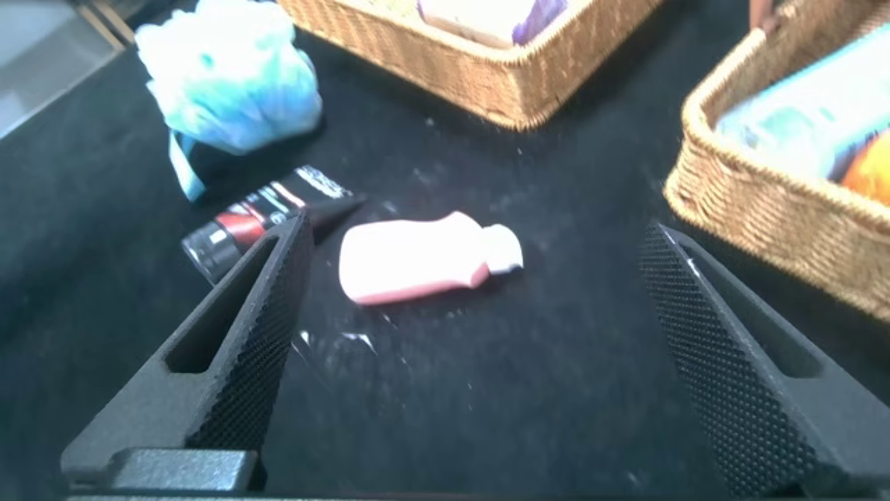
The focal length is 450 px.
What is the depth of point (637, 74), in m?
0.347
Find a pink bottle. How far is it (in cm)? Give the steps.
Location: (409, 259)
Endpoints: (340, 268), (519, 244)
Span in pixels = √((519 − 340)² + (268 − 244)²) = 181 px
Physical span ≈ 11.8 cm
Depth = focal length × physical span / span in pixels = 450 × 11.8 / 181 = 29.3 cm
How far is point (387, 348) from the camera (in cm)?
29.0
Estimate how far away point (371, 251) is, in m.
0.297
